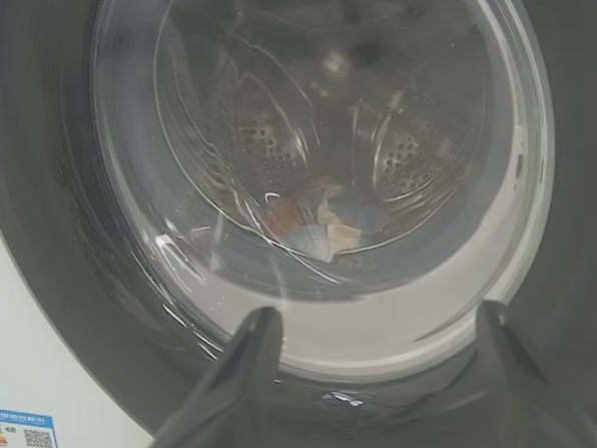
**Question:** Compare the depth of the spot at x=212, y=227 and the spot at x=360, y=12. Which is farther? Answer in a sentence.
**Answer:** The spot at x=212, y=227, it's more distant.

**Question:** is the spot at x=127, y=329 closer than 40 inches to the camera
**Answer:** yes

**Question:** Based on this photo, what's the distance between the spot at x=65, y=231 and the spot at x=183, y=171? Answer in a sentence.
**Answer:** I'd say 4 inches.

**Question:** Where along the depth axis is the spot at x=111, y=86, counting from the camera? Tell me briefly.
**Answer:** Looks like 15 inches.

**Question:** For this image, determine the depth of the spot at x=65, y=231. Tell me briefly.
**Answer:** About 16 inches from the camera.

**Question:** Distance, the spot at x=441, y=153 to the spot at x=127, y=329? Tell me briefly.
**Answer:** 11 inches or so.

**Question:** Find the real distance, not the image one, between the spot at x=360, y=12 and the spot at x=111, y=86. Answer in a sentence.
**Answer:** It comes to 7 inches.

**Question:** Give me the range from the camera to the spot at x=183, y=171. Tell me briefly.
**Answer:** Approximately 17 inches.

